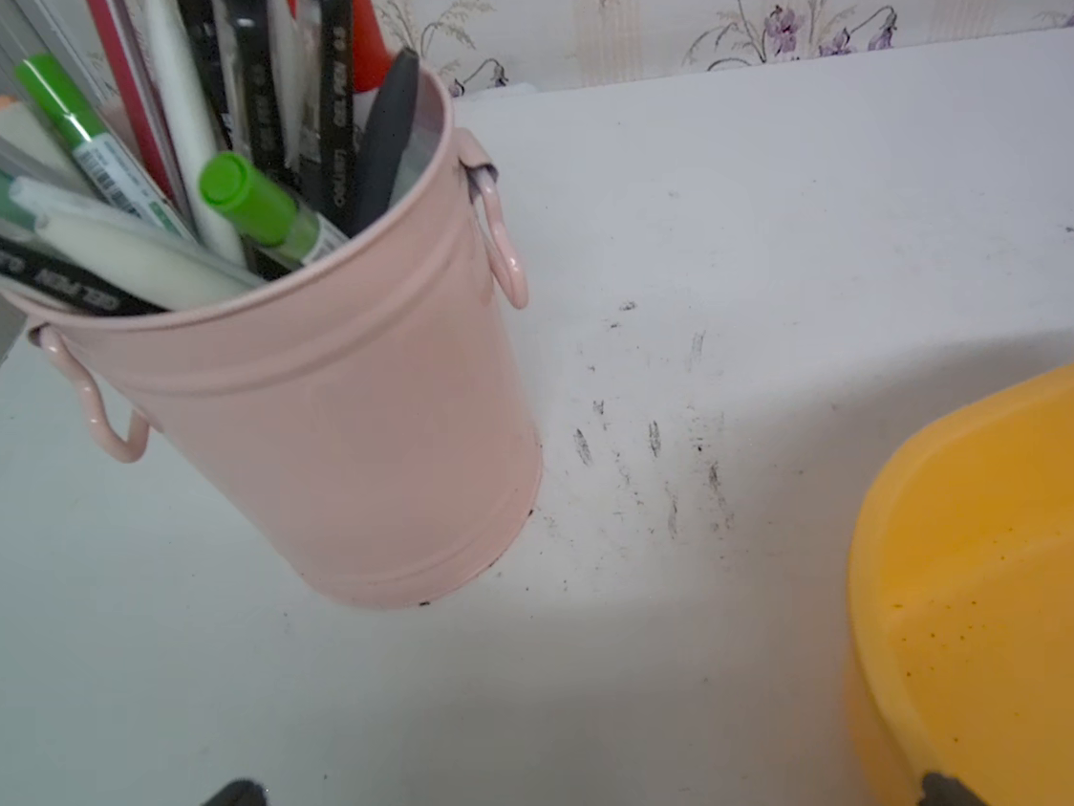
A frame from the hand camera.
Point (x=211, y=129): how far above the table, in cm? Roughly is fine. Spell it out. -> eleven centimetres
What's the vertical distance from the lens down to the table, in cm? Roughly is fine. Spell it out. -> eighteen centimetres
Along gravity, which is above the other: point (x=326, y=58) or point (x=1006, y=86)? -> point (x=326, y=58)
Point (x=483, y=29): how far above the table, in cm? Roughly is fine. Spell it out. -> two centimetres
